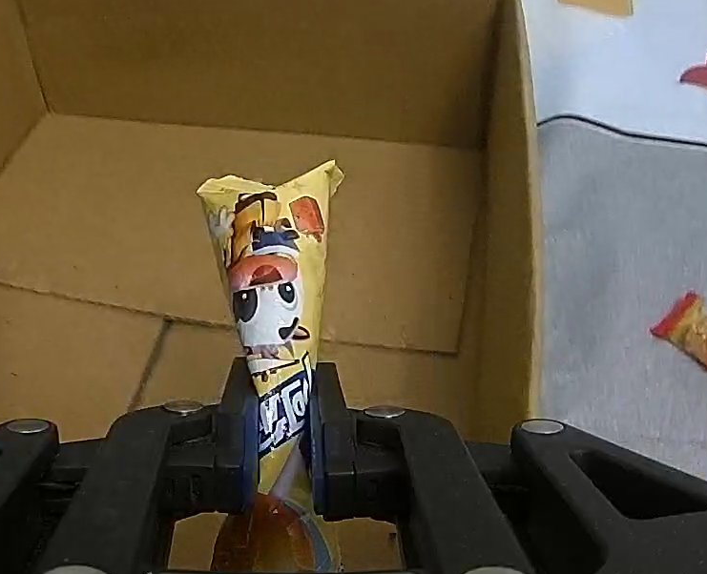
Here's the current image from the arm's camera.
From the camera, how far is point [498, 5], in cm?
29.9 centimetres
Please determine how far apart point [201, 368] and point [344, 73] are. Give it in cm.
16.3 centimetres
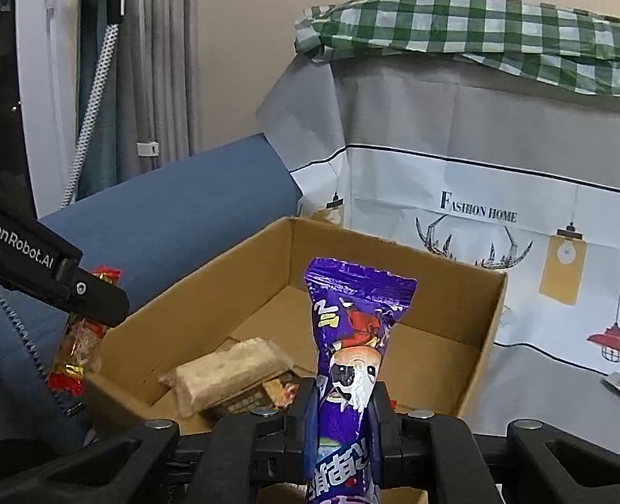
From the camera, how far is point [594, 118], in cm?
62.8 centimetres
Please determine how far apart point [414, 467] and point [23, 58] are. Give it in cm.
125.8 centimetres
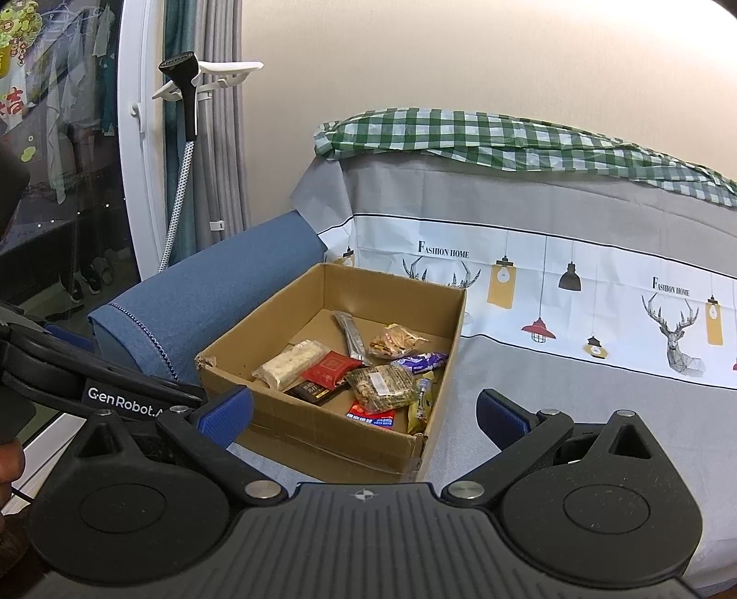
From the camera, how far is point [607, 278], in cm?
64.9 centimetres
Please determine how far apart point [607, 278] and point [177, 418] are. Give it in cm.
83.6 centimetres
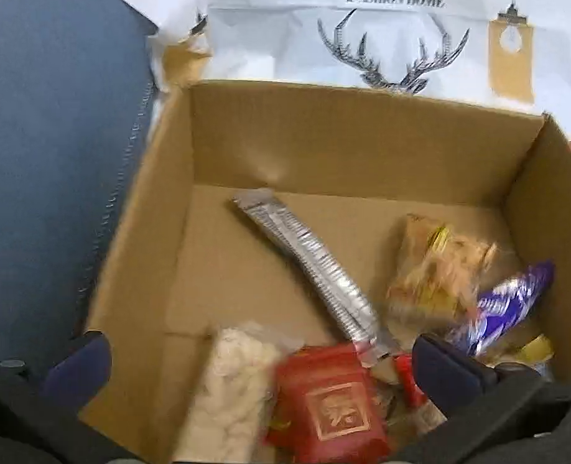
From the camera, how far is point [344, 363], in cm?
25.3 centimetres
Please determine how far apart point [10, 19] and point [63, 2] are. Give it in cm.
5.2 centimetres
